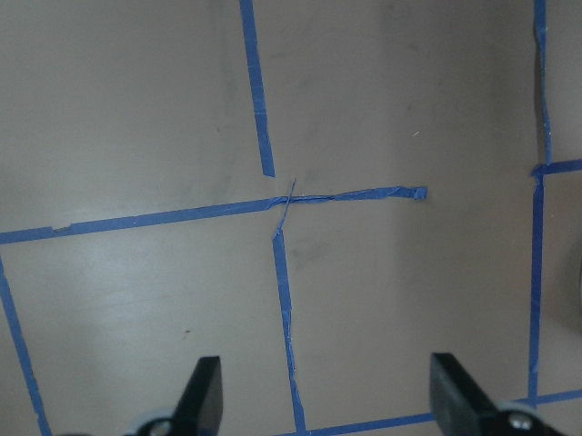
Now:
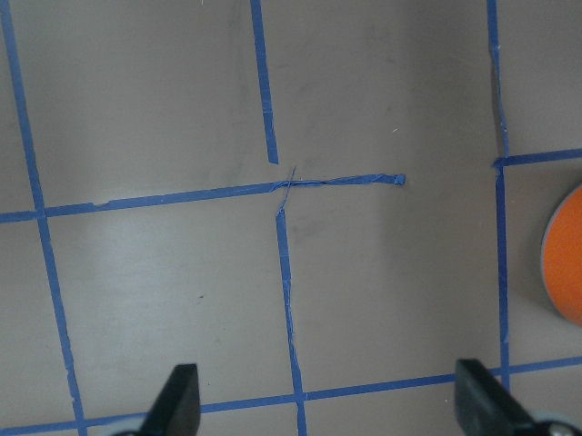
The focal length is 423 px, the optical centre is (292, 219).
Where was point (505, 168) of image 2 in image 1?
[545, 177]
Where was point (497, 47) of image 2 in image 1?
[544, 29]
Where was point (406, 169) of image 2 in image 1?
[428, 180]
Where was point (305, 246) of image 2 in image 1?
[307, 272]
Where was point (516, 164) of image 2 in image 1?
[558, 172]
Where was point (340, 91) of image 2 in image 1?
[350, 86]
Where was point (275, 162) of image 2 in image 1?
[271, 174]
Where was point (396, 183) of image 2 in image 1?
[417, 197]
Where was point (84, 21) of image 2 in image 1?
[23, 1]
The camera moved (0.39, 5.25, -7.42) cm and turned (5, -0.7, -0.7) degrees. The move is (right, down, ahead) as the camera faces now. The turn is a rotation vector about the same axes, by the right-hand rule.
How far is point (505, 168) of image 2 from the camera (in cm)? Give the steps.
Same point in image 1: (545, 177)
Lens distortion: small
Corrected for the turn = (545, 177) rotated by (-5, 0.7, 0.7) degrees = (551, 217)
Disparity in y = 217 − 168 = 49 px
Pixels from centre = 217 − 219 = -2 px
Depth = (focal length × move down − pixels from centre × move ahead) / disparity = (423 × 5.25 − (-2) × (-7.42)) / 49 = (2220.75 − 14.84) / 49 = 2205.91 / 49 = 45.0 cm
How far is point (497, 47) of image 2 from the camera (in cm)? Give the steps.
Same point in image 1: (544, 29)
Lens distortion: small
Corrected for the turn = (544, 29) rotated by (-5, 0.7, 0.7) degrees = (544, 74)
Disparity in x = 544 − 497 = 47 px
Pixels from centre = 544 − 292 = 252 px
Depth = (focal length × move right − pixels from centre × move ahead) / disparity = (423 × 0.39 − 252 × (-7.42)) / 47 = (164.97 − (-1869.84)) / 47 = 2034.81 / 47 = 43.3 cm
